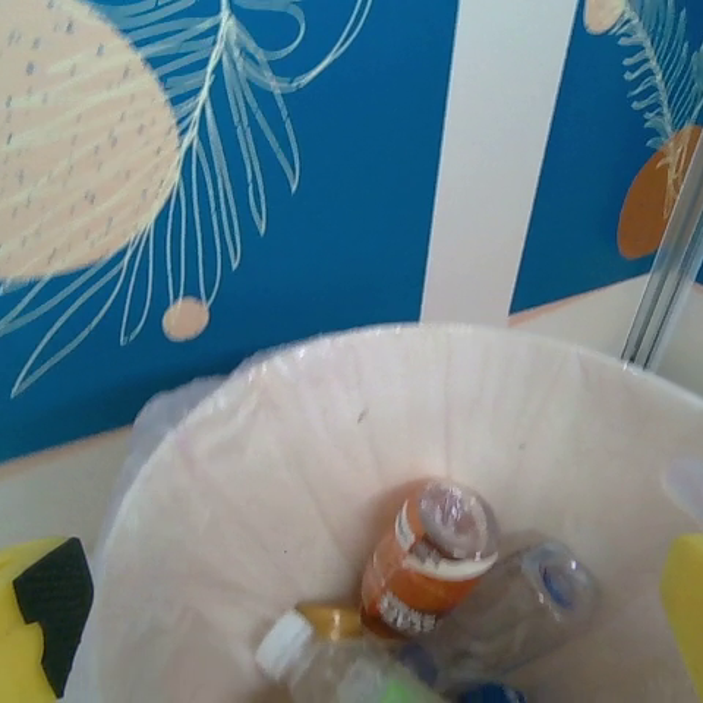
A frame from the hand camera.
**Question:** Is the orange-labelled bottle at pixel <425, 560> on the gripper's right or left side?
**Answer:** Right

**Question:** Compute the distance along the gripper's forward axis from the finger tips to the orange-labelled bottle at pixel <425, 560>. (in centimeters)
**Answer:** Approx. 16.1 centimeters

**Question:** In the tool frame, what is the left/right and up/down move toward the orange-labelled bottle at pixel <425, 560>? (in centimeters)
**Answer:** Right by 3.0 centimeters and down by 16.3 centimeters

